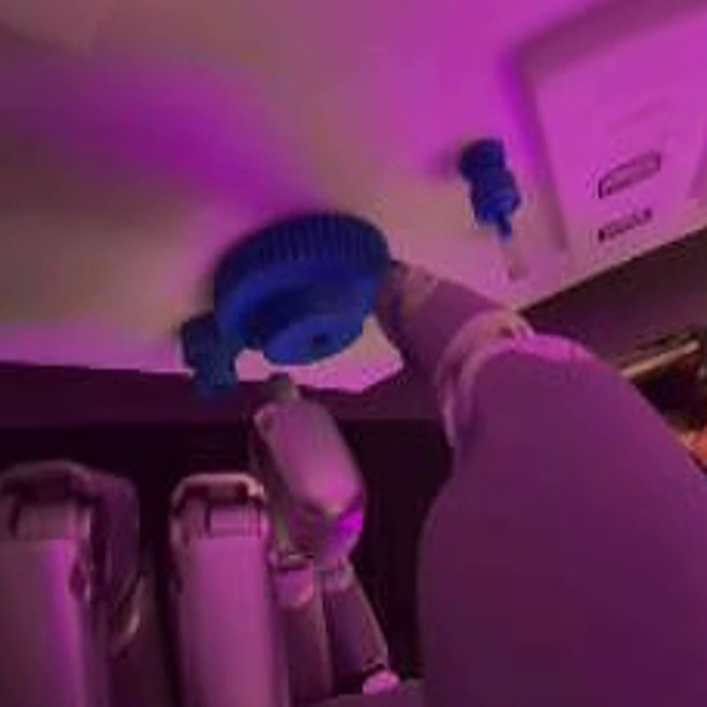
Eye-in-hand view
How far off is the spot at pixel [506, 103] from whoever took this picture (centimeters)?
9.7
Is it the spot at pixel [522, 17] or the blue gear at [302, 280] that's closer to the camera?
spot at pixel [522, 17]
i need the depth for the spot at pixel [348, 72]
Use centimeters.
8.1
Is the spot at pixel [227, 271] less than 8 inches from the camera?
Yes.
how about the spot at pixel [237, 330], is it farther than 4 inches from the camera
Yes.
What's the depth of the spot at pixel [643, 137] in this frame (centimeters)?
10.2
